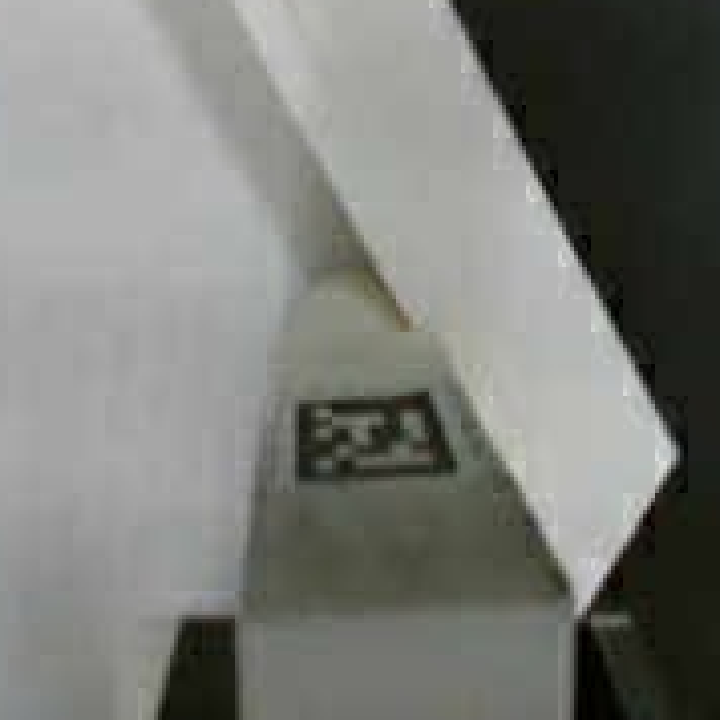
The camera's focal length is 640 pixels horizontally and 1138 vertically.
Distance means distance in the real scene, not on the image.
- Please determine how far apart point (244, 236) and point (103, 600) are.
- The distance is about 2.4 inches.
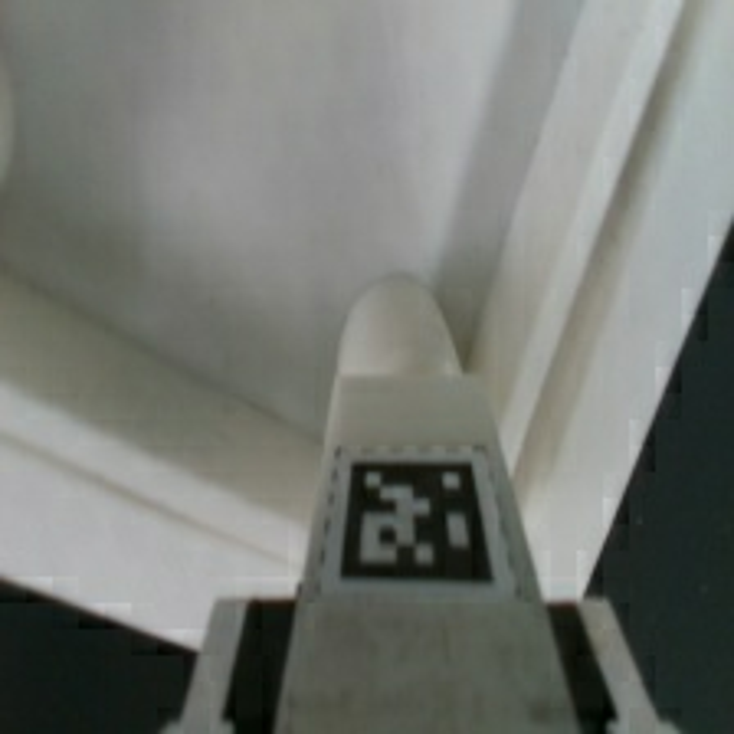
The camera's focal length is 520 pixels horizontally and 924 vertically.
- Please determine how far apart point (31, 489) and point (620, 581) are.
- The distance is about 7.0 inches.
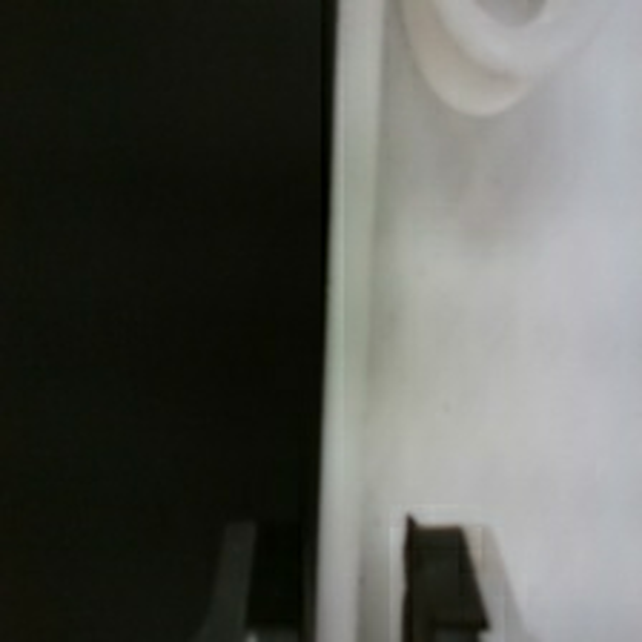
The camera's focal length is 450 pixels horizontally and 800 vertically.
- Please determine how far apart point (609, 87) and point (457, 391) are.
- The distance is about 1.8 inches.
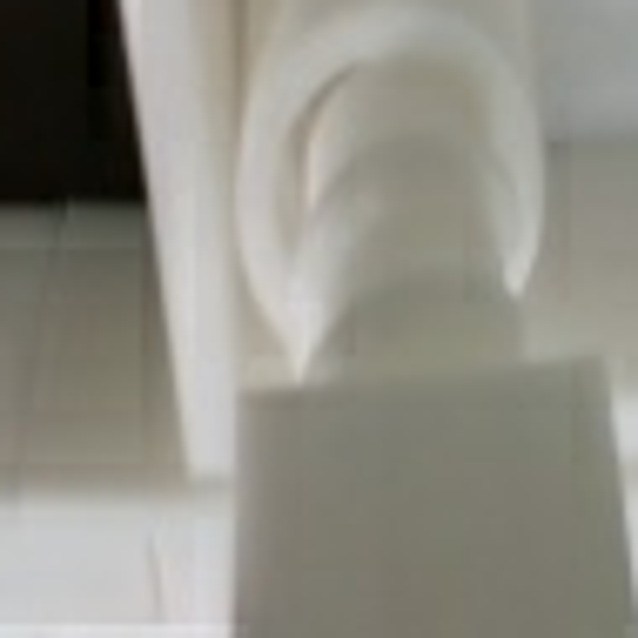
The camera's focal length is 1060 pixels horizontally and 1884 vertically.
- Please determine how far apart point (83, 292) and point (601, 36) are.
- The distance is about 2.9 inches.
